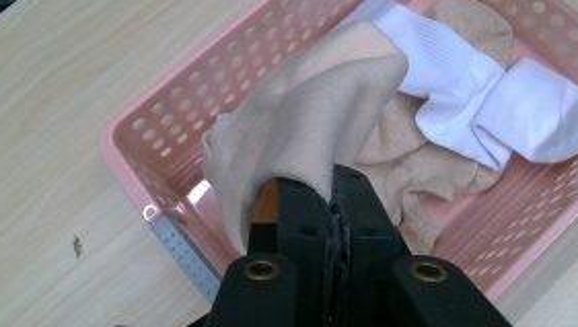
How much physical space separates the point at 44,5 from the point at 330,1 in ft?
0.836

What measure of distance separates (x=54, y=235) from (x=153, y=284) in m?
0.087

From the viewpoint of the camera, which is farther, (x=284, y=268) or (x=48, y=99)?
(x=48, y=99)

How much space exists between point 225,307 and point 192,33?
34.0 centimetres

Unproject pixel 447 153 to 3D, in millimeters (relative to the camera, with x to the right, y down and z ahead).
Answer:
(107, -7, 305)

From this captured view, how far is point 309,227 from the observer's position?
0.086 meters

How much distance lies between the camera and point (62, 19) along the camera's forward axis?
0.385 meters

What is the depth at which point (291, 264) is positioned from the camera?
0.075 metres

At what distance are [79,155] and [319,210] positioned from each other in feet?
1.000

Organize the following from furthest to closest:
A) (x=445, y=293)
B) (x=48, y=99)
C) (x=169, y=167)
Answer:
(x=48, y=99) → (x=169, y=167) → (x=445, y=293)

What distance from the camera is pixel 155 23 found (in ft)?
1.236

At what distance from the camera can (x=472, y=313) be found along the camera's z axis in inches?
2.47

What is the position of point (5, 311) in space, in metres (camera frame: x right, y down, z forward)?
(-0.205, 0.107, 0.312)

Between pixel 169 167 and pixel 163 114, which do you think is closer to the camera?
pixel 163 114

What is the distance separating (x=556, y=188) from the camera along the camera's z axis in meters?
0.280

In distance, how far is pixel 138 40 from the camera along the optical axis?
37.3cm

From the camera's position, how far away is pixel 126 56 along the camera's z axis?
1.211 ft
